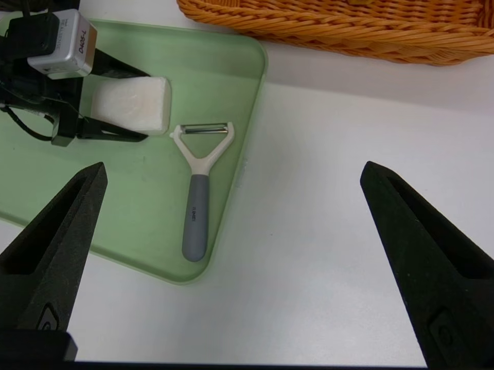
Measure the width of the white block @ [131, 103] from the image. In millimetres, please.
57 millimetres, roughly.

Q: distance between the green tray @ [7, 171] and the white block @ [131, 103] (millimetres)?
Estimated: 194 millimetres.

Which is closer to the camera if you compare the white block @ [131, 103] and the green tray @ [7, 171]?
Closer: the white block

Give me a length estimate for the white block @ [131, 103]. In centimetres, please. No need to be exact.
Around 9 centimetres long.

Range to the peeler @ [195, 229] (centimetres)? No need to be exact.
It's 32 centimetres away.

